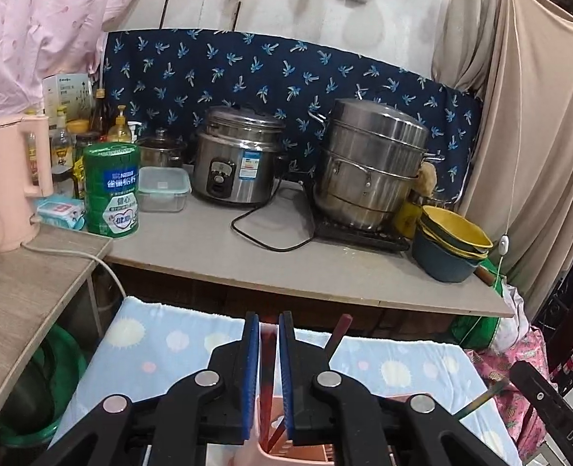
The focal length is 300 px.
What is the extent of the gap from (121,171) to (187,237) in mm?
212

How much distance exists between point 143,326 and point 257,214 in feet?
1.596

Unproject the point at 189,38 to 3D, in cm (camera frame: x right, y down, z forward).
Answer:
(-31.6, -66.6, 83.2)

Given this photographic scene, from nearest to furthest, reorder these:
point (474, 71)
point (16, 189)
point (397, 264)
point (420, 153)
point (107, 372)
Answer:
point (107, 372), point (16, 189), point (420, 153), point (397, 264), point (474, 71)

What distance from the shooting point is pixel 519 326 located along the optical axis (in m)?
0.804

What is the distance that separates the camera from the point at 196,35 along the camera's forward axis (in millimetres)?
828

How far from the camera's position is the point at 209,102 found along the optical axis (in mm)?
957

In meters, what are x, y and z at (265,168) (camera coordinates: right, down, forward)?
(-0.056, -0.176, 0.816)

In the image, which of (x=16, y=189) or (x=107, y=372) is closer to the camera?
(x=107, y=372)

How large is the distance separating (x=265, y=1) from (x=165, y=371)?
3.834ft

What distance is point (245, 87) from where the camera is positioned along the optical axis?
92.8 cm

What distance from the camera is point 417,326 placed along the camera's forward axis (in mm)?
820

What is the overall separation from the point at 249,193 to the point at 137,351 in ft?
1.777

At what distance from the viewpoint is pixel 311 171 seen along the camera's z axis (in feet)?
3.662

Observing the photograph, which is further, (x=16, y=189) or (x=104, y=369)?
(x=16, y=189)

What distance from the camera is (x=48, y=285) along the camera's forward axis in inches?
14.31

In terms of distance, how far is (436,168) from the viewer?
0.998 m

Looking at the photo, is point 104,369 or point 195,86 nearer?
point 104,369

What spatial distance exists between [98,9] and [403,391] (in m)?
1.256

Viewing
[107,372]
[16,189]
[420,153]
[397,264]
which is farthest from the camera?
[397,264]

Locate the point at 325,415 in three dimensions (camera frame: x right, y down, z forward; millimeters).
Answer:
(10, 45, 65)

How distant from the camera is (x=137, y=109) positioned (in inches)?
37.70
